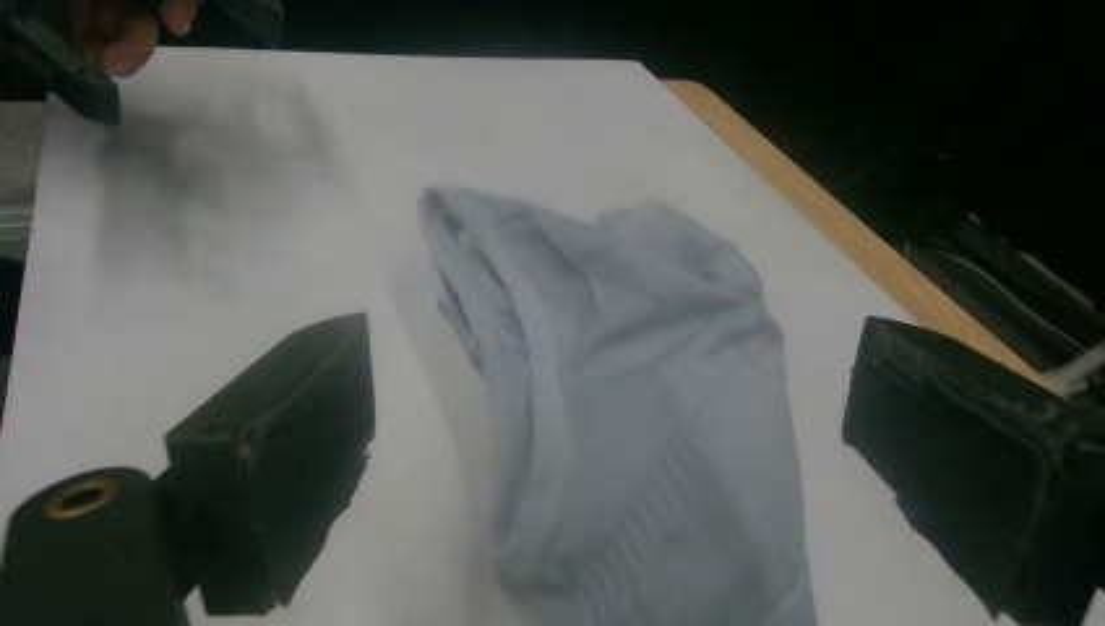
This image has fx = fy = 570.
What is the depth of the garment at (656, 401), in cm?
24.0
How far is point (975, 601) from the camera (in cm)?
25.7
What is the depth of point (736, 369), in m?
0.233
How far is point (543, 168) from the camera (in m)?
0.425
